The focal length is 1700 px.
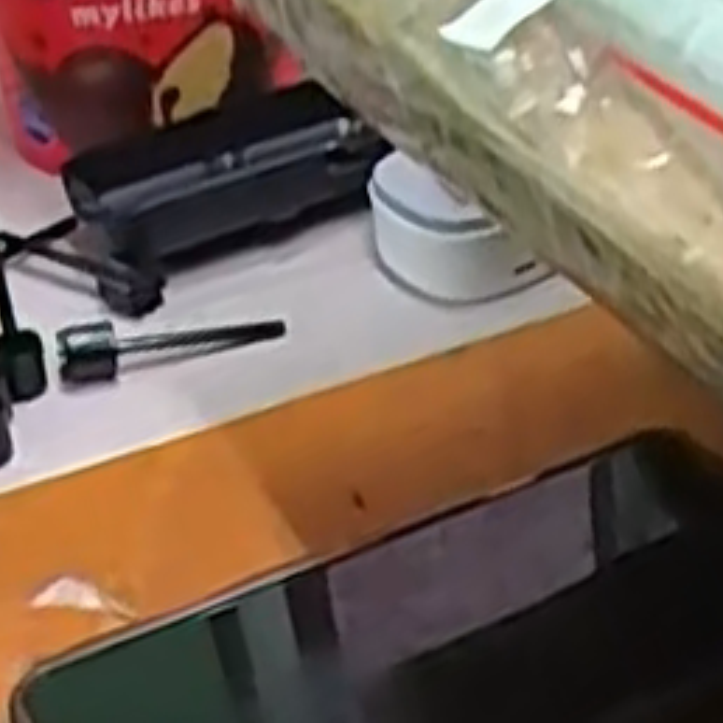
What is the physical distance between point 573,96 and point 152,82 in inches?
11.45

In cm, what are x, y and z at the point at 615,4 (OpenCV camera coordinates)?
(4.0, -5.7, 27.0)

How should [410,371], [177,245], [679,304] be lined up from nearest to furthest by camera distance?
[679,304]
[410,371]
[177,245]

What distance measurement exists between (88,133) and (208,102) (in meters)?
0.04

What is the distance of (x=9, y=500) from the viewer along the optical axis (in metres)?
0.43

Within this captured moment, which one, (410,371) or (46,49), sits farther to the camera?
(46,49)

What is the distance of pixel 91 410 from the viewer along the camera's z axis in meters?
0.46

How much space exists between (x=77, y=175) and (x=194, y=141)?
0.136 feet

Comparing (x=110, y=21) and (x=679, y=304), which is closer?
(x=679, y=304)

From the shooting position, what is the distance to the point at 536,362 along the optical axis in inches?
17.62

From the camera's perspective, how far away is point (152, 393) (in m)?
0.46

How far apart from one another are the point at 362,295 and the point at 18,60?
0.473 ft

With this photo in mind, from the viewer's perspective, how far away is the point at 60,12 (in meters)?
0.53

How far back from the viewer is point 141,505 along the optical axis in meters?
0.41

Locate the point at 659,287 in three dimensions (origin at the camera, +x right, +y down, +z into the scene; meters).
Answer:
(0.041, -0.010, 0.233)

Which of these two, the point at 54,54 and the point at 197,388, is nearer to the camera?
the point at 197,388

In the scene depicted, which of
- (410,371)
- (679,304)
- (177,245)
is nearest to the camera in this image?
(679,304)

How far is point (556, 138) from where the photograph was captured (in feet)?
0.85

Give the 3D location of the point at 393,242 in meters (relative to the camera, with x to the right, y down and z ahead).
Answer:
(0.009, -0.035, 0.499)

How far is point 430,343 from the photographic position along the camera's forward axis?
0.47m

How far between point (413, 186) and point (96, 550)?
0.497 ft

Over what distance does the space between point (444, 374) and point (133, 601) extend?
0.353 feet

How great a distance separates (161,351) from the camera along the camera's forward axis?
1.561 ft
